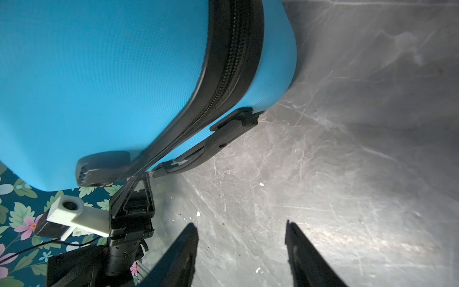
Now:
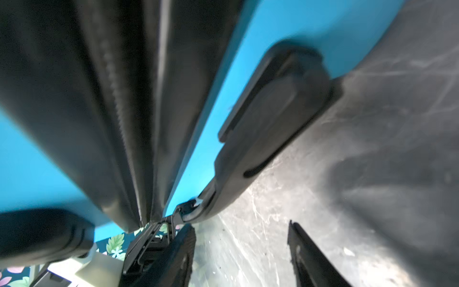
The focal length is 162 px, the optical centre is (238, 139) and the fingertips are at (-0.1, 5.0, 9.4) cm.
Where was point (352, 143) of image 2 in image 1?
[270, 133]
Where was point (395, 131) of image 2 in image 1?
[284, 131]
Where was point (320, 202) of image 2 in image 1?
[253, 162]
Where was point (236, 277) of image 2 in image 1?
[194, 216]
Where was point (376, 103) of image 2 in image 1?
[280, 117]
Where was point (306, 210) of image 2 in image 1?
[245, 166]
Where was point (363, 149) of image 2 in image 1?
[274, 137]
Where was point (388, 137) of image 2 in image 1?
[282, 133]
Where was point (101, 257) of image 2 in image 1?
[89, 209]
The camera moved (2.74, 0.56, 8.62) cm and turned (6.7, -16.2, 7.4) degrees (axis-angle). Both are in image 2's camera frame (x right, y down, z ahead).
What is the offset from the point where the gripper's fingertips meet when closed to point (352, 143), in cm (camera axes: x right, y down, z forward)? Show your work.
Match in image 1: (270, 133)
Lens distortion: small
Corrected for the turn = (270, 133) rotated by (-6.7, 16.2, -7.4) degrees = (322, 145)
Shift in x = 322 − 352 = -30 px
Pixels from centre = 322 − 238 = 84 px
Depth = (focal length × move right − pixels from centre × move ahead) ÷ shift = (162 × 2.74 − 84 × 8.62) ÷ (-30) = (443.88 − 724.08) ÷ (-30) = -280.2 ÷ (-30) = 9.3 cm
Right of the camera = (x − centre x) × depth ÷ focal length = (352 − 238) × 9.3 ÷ 162 = 6.5 cm
Down from the camera = (y − centre y) × depth ÷ focal length = (143 − 139) × 9.3 ÷ 162 = 0.2 cm
Offset = (right, down, depth) − fingertips = (6.5, 0.2, 9.3) − (-0.1, 5.0, 9.4) = (6.6, -4.8, -0.1) cm
Would closing now pinch that exact spot? no
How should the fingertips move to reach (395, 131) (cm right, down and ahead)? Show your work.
Match in image 1: (284, 131)
Lens distortion: small
Corrected for the turn = (284, 131) rotated by (-6.7, 16.2, -7.4) degrees = (339, 140)
Shift in x = 339 − 395 = -56 px
Pixels from centre = 339 − 238 = 101 px
Depth = (focal length × move right − pixels from centre × move ahead) ÷ shift = (162 × 2.74 − 101 × 8.62) ÷ (-56) = (443.88 − 870.62) ÷ (-56) = -426.74 ÷ (-56) = 7.6 cm
Right of the camera = (x − centre x) × depth ÷ focal length = (395 − 238) × 7.6 ÷ 162 = 7.4 cm
Down from the camera = (y − centre y) × depth ÷ focal length = (131 − 139) × 7.6 ÷ 162 = -0.4 cm
Offset = (right, down, depth) − fingertips = (7.4, -0.4, 7.6) − (-0.1, 5.0, 9.4) = (7.5, -5.4, -1.8) cm
Would closing now pinch that exact spot? no
